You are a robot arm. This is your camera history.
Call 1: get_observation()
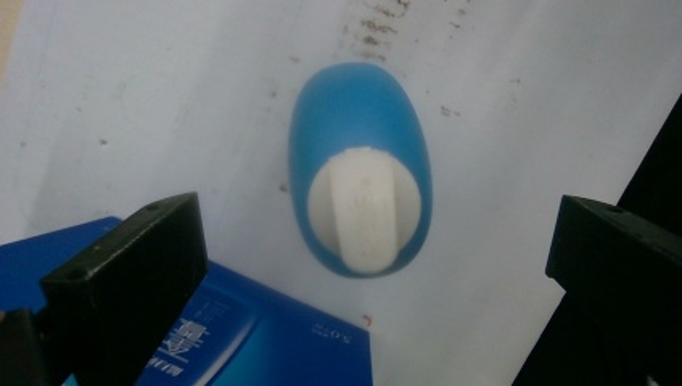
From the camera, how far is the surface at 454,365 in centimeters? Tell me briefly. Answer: 31.0 cm from the camera.
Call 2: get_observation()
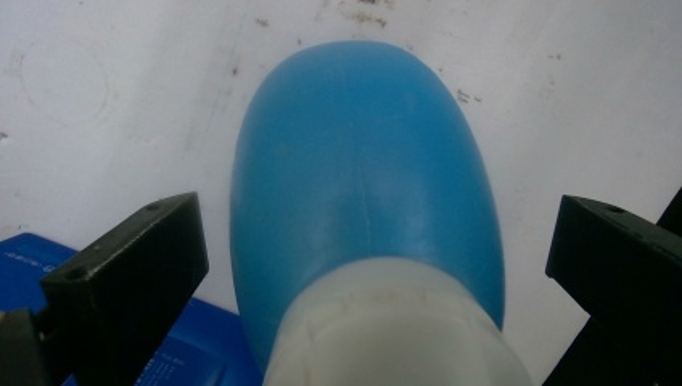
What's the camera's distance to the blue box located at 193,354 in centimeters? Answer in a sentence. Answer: It's about 19.7 cm away.
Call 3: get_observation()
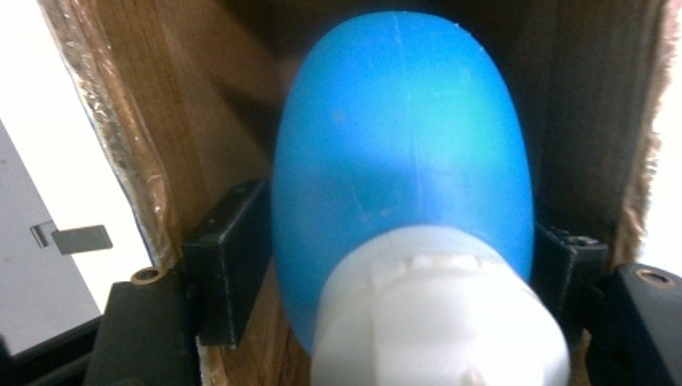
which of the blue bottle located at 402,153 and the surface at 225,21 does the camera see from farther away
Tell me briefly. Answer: The surface at 225,21.
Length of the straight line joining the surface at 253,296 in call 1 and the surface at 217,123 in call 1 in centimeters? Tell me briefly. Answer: Close to 14.3 cm.
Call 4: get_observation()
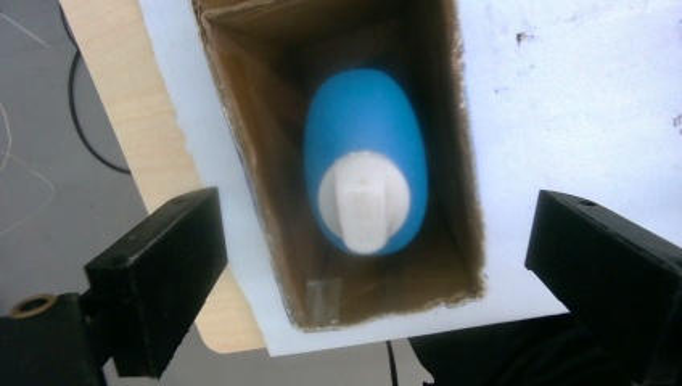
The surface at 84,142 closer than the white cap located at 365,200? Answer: No.
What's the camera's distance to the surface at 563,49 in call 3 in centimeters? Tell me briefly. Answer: Estimated at 8.1 cm.
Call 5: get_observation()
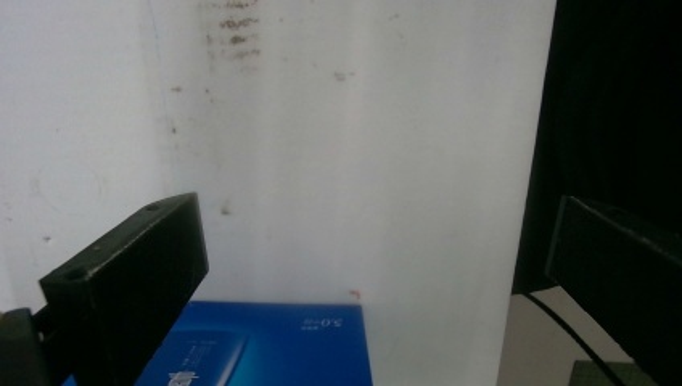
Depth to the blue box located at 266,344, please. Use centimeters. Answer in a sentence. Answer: The blue box located at 266,344 sits about 25.9 cm away.
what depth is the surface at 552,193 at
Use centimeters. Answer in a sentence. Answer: It's 30.2 cm away.
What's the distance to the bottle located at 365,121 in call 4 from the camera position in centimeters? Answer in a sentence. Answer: Its depth is about 14.8 cm.
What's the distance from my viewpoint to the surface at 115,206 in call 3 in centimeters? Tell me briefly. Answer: Looks like 27.1 cm.
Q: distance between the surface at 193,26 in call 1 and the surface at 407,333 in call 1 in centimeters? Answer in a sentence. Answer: That's roughly 31.1 cm.
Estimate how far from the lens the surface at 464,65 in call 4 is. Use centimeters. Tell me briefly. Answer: Somewhere near 28.5 cm.
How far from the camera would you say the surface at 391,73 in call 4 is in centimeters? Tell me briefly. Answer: Roughly 28.8 cm.
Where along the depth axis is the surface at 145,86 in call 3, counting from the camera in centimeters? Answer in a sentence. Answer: It's roughly 6.9 cm from the lens.
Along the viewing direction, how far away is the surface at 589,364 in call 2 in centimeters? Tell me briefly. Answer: About 26.3 cm.
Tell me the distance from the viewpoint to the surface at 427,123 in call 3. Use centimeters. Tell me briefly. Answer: Somewhere near 6.7 cm.
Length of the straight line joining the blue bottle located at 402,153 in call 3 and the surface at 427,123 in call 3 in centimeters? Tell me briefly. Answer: 0.8 cm or so.
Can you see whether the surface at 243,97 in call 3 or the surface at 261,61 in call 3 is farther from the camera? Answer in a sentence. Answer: The farther one is the surface at 261,61 in call 3.
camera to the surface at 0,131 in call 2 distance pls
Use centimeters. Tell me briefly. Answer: 21.2 cm from the camera.
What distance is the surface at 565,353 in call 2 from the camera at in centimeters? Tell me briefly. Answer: 26.0 cm or so.
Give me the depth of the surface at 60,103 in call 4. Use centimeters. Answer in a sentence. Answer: I'd say 104.2 cm.
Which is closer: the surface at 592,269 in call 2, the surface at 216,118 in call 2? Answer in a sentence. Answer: It's the surface at 592,269 in call 2.
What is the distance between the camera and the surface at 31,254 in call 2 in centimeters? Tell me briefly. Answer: Estimated at 21.1 cm.
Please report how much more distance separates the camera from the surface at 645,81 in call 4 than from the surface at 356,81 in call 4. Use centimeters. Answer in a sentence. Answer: The surface at 645,81 in call 4 is 11.3 cm farther back.
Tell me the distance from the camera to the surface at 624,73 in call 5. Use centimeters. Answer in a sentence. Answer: The depth is 27.7 cm.
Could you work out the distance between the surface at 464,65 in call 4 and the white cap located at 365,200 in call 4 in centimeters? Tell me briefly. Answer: Estimated: 21.0 cm.
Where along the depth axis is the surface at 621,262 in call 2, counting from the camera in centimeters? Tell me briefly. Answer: Estimated at 7.3 cm.
